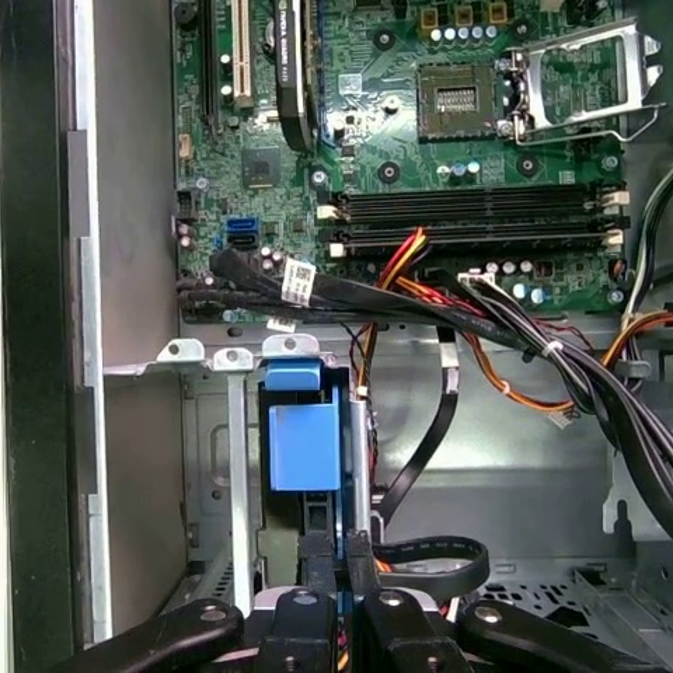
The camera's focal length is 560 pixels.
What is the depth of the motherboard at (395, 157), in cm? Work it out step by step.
Actual span ≈ 24.2 cm
Opposite edges: (177, 157), (621, 157)
Span in the image = 621 - 177 = 444 px
Depth = focal length · actual span / span in the image = 560 · 24.2 / 444 = 30.5 cm
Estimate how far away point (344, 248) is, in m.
0.287
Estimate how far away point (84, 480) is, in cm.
16.2
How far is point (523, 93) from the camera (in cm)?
29.4
